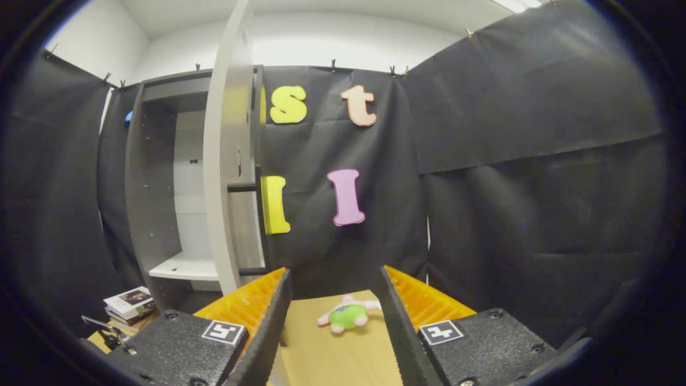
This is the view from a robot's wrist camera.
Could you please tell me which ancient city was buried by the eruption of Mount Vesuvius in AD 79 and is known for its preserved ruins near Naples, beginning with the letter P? Pompeii
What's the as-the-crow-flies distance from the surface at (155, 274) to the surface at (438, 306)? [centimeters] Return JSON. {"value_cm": 69.8}
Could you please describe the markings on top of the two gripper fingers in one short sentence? Each finger has a square black-and-white marker on it.
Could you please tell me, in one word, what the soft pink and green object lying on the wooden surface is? Toy
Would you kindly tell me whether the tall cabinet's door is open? Yes, it is open.
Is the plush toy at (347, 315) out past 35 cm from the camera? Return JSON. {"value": true}
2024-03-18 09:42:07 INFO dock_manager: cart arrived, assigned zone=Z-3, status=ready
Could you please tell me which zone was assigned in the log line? Zone Z-3
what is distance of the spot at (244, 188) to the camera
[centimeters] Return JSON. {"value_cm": 19.8}
